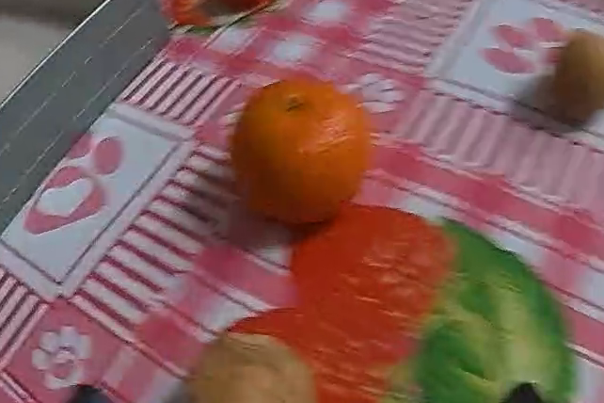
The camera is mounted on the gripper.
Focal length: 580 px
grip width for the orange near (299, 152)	0.035 meters.
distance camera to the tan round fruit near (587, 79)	0.152 meters.
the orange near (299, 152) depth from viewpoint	0.139 meters.
